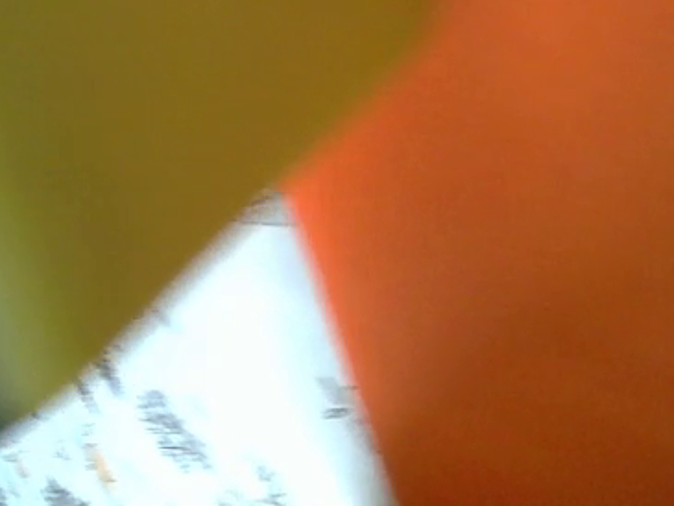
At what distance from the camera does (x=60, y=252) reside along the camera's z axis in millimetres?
33

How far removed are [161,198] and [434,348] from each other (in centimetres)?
4.5

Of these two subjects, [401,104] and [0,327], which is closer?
[0,327]

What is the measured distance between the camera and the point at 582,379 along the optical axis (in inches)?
2.52

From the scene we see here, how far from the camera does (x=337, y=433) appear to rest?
0.095 m

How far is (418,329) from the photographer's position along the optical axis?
7.7 centimetres

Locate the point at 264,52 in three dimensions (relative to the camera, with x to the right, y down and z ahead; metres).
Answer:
(-0.004, -0.011, 0.039)

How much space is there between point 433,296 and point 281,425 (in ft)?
0.136

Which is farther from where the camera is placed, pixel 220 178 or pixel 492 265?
pixel 492 265

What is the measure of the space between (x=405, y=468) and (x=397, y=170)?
0.036 meters

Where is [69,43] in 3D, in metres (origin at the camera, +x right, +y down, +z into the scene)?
(-0.011, -0.009, 0.031)

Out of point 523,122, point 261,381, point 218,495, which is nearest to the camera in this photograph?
point 523,122

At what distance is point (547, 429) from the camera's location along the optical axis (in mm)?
68

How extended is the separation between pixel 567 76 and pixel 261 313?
5.5 centimetres

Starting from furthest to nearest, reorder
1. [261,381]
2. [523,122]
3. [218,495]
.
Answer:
[218,495]
[261,381]
[523,122]

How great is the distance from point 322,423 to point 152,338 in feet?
0.139

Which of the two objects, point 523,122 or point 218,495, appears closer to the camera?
point 523,122

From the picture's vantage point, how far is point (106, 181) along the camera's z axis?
3.4cm

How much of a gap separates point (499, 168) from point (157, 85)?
3.6 cm

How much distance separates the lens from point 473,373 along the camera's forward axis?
7.3cm

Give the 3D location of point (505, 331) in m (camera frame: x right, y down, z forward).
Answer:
(0.016, 0.007, 0.069)

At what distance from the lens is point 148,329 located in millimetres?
125

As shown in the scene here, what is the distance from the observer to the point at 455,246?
0.069m
